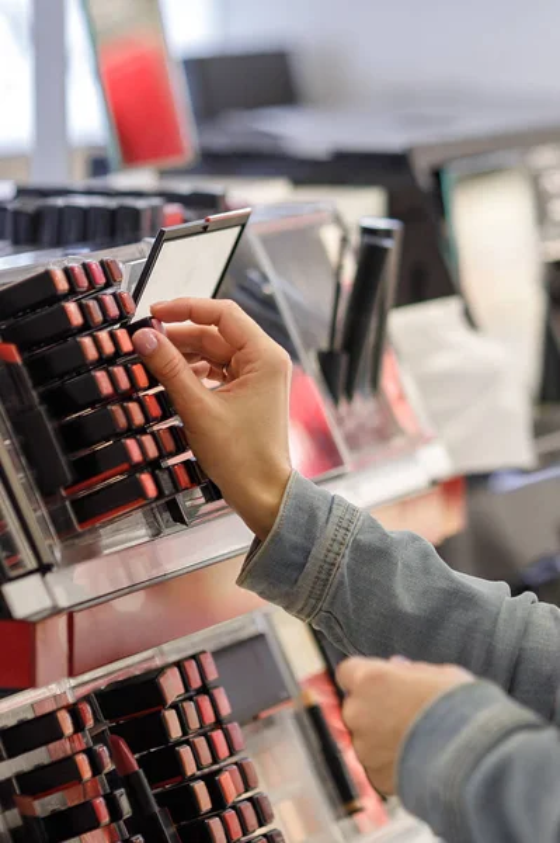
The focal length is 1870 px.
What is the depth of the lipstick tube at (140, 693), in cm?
144.3
